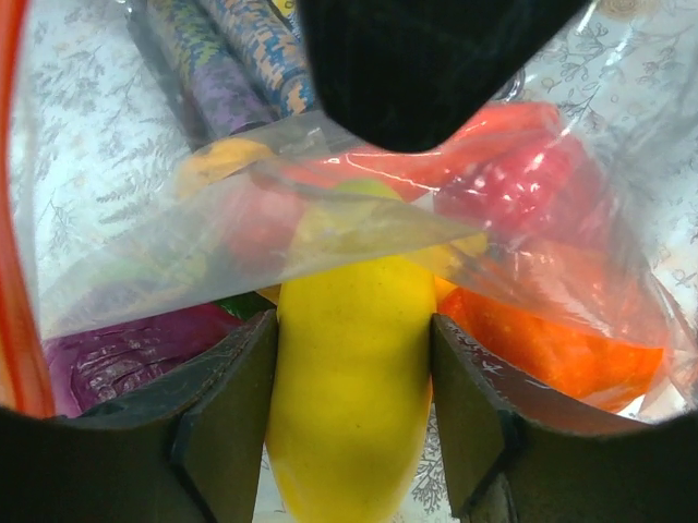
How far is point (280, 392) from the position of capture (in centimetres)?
13.4

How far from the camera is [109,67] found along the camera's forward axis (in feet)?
1.320

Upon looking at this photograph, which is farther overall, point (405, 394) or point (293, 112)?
point (293, 112)

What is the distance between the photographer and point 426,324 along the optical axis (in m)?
0.139

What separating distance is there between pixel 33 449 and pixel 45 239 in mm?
342

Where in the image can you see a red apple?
(516, 180)

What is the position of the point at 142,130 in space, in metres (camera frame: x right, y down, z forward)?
(-0.157, -0.100, 0.358)

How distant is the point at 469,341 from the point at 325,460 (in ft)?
0.166

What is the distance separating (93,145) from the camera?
362 millimetres

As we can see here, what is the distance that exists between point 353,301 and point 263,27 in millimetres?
249

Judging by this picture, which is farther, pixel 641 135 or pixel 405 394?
pixel 641 135

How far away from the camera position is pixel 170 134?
35.0 centimetres

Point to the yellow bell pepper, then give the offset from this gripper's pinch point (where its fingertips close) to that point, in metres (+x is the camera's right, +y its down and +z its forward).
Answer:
(352, 381), offset (0.000, 0.012, -0.022)

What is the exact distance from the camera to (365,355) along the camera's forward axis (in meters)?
0.128

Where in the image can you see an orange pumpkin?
(558, 342)

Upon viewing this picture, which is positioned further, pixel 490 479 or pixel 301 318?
pixel 301 318

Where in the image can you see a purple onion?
(129,354)

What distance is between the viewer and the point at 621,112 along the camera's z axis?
27.8cm

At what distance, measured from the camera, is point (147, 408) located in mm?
75

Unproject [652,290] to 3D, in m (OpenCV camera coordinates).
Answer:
(0.150, 0.014, 0.226)

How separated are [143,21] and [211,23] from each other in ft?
0.195
